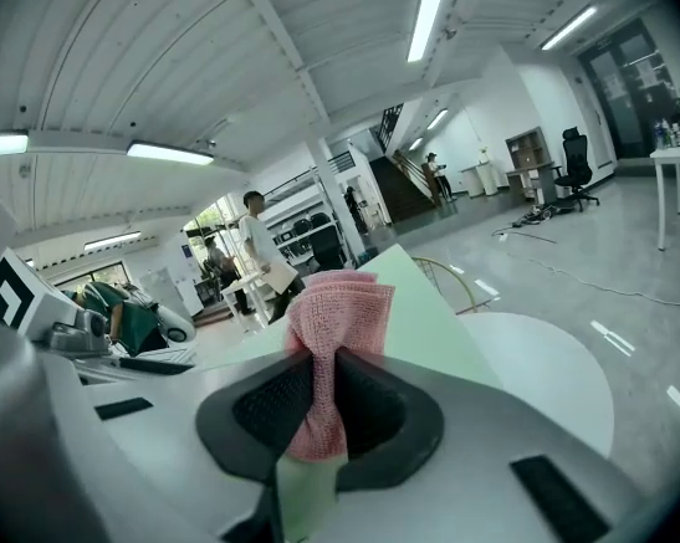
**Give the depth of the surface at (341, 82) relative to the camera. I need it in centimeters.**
Maybe 191.3 centimeters.

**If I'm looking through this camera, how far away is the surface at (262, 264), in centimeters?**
It's roughly 178.5 centimeters from the lens.

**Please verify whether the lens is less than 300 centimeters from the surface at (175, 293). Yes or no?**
no

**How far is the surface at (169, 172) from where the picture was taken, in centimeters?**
The surface at (169, 172) sits about 198.0 centimeters away.

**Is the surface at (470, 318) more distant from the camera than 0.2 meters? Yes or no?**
yes

